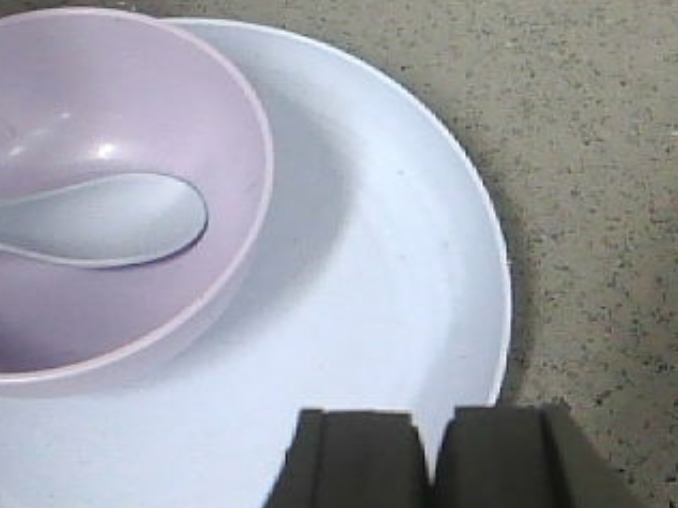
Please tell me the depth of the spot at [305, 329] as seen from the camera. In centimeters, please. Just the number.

36.1

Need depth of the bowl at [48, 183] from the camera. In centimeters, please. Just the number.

38.1

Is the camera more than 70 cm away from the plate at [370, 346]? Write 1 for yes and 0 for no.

0

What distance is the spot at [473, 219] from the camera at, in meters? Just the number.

0.362

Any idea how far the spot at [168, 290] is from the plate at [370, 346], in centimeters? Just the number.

7.0

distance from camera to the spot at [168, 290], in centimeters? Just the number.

36.3

